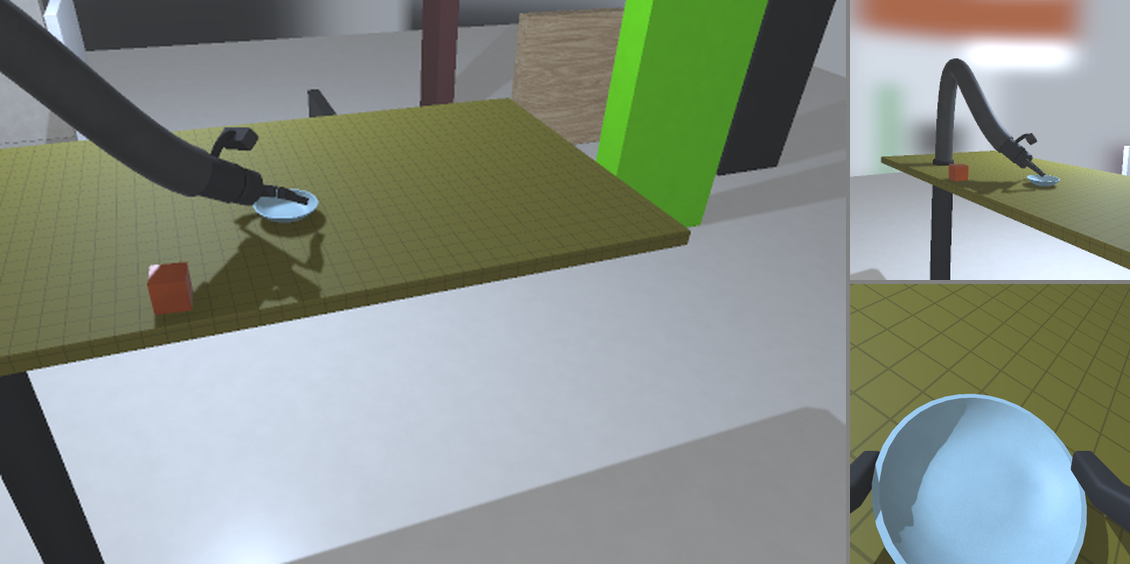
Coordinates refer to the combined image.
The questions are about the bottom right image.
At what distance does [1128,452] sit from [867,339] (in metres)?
0.216

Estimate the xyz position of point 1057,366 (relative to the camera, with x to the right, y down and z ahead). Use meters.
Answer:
(0.061, -0.053, 0.226)

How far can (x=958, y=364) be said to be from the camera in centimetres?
19.1

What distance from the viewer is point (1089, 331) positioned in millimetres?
278

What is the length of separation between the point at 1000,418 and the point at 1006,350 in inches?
3.52

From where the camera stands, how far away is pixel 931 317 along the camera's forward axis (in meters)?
0.215

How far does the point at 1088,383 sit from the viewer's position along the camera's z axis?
22.4cm

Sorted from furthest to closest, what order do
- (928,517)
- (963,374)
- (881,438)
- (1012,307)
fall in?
(1012,307)
(963,374)
(881,438)
(928,517)

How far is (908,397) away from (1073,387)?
0.139 metres

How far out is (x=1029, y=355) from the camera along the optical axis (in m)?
0.223

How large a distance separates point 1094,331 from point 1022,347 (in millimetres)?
108

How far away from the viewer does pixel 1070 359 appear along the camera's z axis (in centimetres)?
23.7

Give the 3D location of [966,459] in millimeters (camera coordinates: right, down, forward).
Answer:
(-14, 21, 143)

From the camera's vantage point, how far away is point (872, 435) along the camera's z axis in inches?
5.48

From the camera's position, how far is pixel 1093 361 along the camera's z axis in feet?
0.806

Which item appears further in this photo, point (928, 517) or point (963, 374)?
point (963, 374)

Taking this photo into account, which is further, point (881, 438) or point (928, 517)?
point (881, 438)
